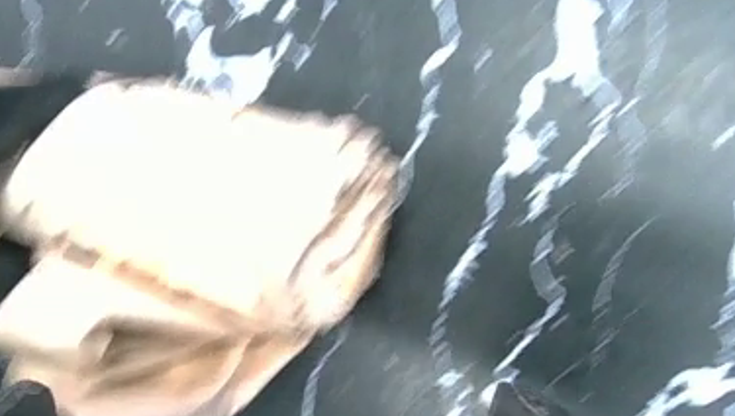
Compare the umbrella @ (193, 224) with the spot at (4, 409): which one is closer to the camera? the spot at (4, 409)
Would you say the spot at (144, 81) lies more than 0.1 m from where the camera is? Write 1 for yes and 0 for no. 1
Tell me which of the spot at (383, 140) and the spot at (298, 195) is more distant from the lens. the spot at (383, 140)
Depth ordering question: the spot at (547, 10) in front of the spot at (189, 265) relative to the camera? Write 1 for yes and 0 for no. 0
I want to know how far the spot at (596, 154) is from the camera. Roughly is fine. around 0.24 m
